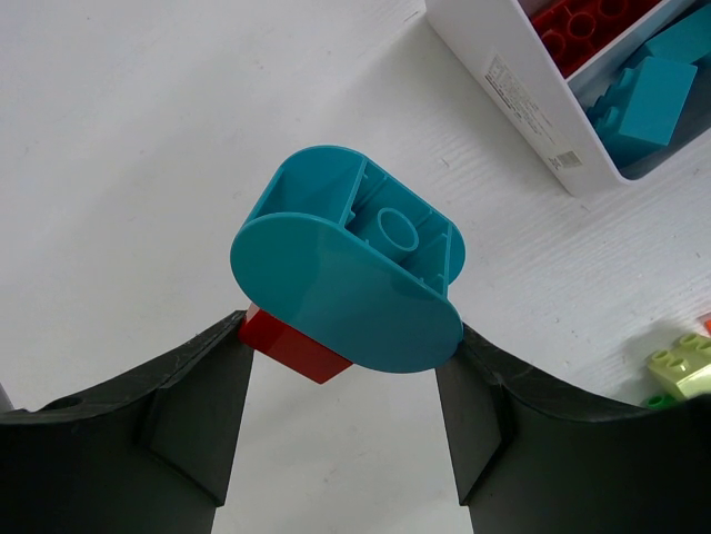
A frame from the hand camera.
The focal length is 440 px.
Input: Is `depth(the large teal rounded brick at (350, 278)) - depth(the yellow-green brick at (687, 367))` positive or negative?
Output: Negative
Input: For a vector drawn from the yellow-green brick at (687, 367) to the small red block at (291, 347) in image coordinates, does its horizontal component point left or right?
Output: Left
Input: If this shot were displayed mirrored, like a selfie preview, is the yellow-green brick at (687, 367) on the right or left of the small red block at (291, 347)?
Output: Left
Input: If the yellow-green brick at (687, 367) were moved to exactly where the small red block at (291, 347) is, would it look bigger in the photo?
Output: Yes
